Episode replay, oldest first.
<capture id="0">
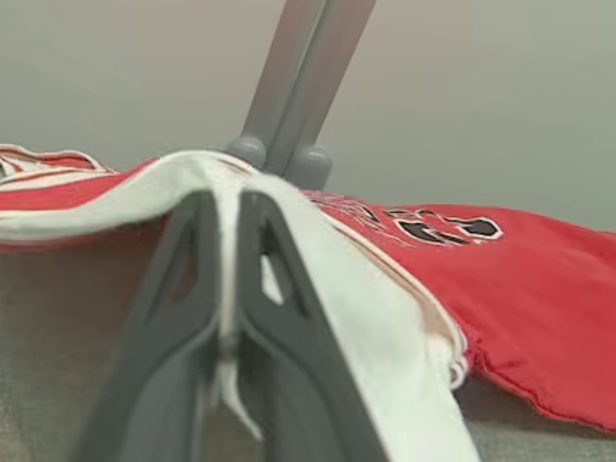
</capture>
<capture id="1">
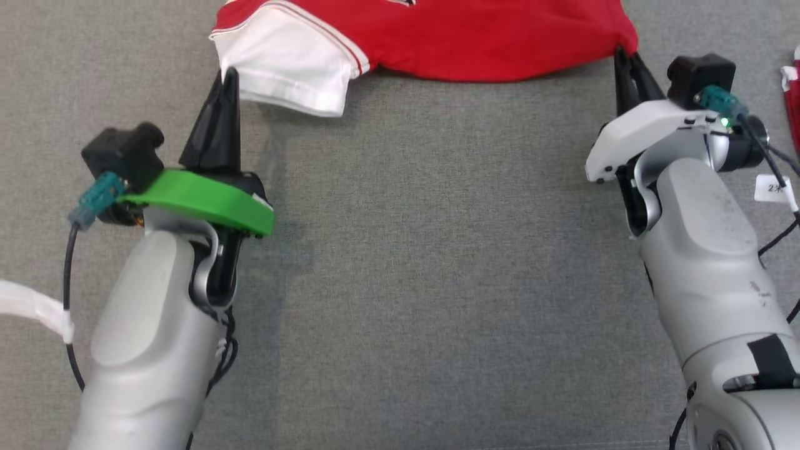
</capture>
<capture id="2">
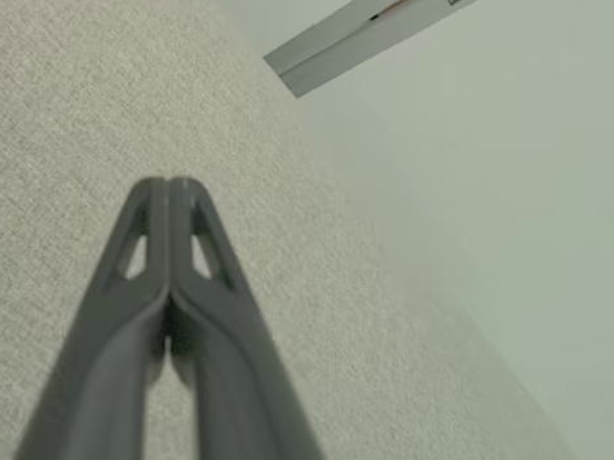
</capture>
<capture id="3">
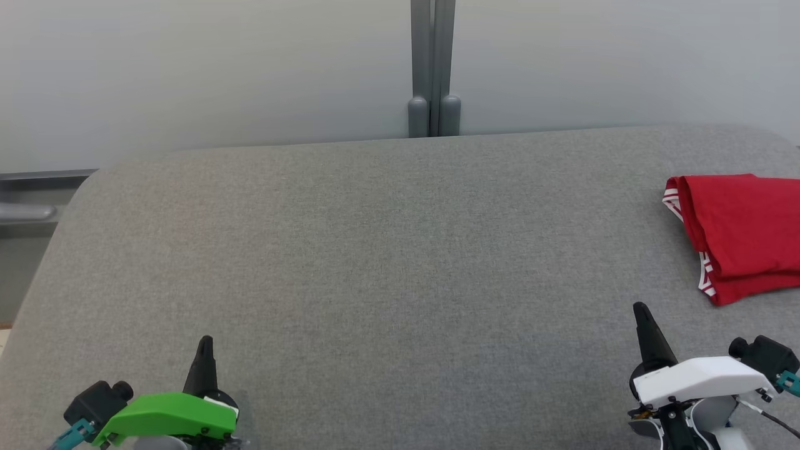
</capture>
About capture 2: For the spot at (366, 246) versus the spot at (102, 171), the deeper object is the spot at (366, 246).
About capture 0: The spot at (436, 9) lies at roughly 0.617m from the camera.
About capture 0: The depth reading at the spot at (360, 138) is 0.683m.
